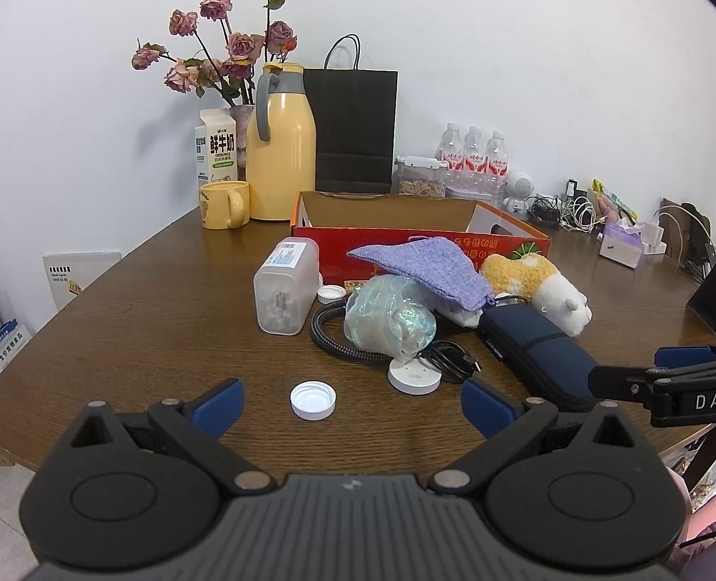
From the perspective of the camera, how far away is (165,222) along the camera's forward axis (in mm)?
864

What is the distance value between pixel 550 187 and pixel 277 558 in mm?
1068

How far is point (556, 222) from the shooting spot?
0.813m

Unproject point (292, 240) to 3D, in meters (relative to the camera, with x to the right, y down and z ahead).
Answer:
(-0.063, -0.048, 0.324)

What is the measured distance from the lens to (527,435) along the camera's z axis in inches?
2.88

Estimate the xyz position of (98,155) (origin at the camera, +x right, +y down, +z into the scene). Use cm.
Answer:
(-78.0, -41.5, 74.9)

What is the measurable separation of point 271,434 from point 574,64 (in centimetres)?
114.5

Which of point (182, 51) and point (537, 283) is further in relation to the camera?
point (182, 51)

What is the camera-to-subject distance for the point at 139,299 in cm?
33.7

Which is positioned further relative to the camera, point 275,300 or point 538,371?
point 275,300

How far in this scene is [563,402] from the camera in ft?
0.673

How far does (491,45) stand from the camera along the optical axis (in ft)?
2.246

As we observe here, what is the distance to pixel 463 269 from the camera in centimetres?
33.1

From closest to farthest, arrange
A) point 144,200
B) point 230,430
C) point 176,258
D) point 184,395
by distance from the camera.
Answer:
point 230,430
point 184,395
point 176,258
point 144,200

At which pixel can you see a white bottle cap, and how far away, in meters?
(313, 399), 0.216 meters

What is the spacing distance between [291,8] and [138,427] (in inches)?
37.12

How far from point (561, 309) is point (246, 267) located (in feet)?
1.236

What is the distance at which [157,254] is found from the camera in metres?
0.464

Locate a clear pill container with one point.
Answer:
(286, 291)
